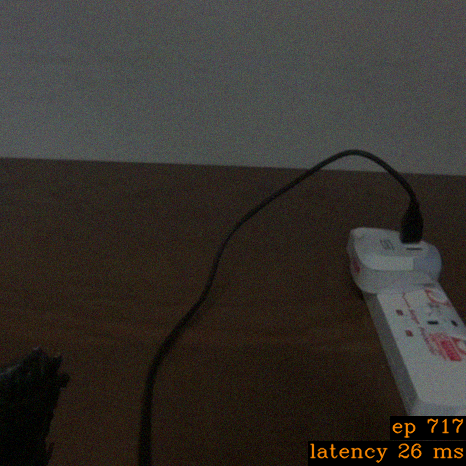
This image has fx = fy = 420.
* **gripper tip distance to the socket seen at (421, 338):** 24cm
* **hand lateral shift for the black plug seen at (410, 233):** Right: 13cm
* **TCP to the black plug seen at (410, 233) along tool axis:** 24cm
